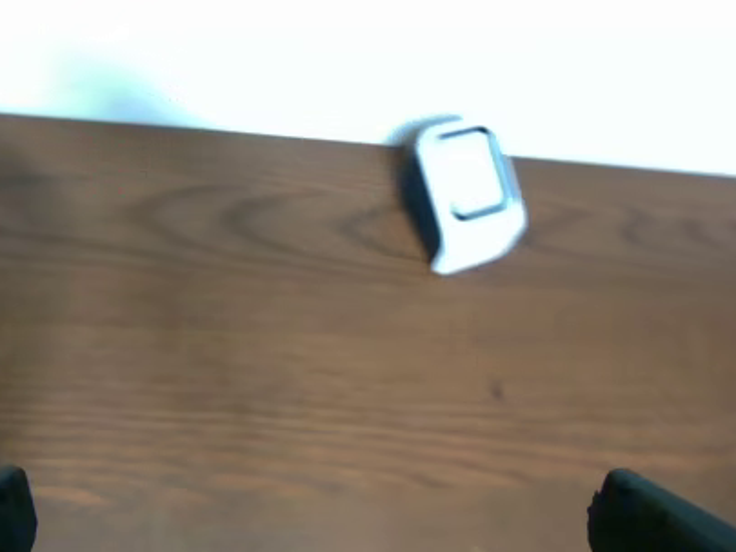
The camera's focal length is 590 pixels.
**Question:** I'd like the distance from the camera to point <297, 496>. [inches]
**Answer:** around 18.5 in

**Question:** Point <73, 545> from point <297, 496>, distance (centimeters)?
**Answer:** around 17.1 cm

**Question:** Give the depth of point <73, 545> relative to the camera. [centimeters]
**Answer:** around 40.3 cm

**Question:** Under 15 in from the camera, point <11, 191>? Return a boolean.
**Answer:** false

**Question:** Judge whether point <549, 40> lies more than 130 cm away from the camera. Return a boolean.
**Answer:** false

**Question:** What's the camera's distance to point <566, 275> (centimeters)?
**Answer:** around 65.2 cm

